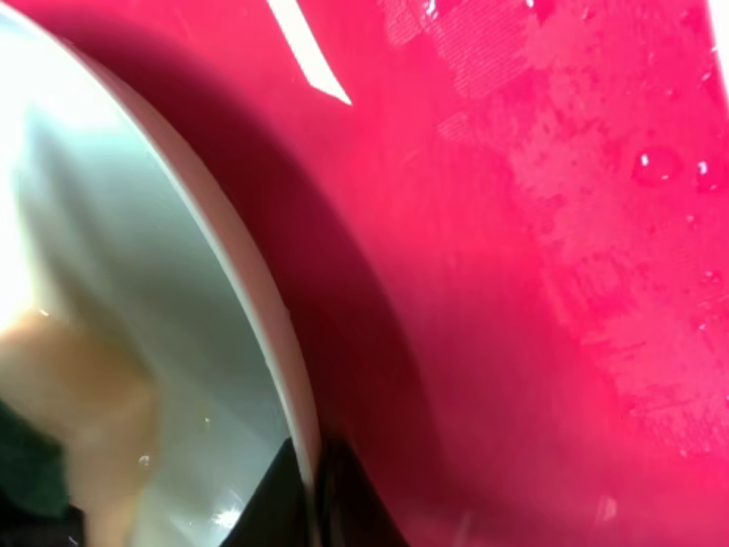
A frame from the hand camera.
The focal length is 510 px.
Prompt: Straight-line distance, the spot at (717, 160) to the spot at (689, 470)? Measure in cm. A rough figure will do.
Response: As the crow flies, the spot at (717, 160) to the spot at (689, 470) is 4 cm.

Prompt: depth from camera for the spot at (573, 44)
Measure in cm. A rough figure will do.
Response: The camera sees the spot at (573, 44) at a depth of 7 cm.

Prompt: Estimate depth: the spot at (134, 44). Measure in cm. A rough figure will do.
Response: The spot at (134, 44) is at a depth of 10 cm.

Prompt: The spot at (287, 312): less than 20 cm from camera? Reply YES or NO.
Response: YES

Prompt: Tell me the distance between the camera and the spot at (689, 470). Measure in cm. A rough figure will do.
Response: Looking through the camera, the spot at (689, 470) is about 8 cm away.

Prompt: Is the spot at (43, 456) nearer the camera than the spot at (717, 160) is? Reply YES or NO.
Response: NO

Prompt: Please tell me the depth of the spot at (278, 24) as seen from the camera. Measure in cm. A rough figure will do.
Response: The camera is separated from the spot at (278, 24) by 8 cm.

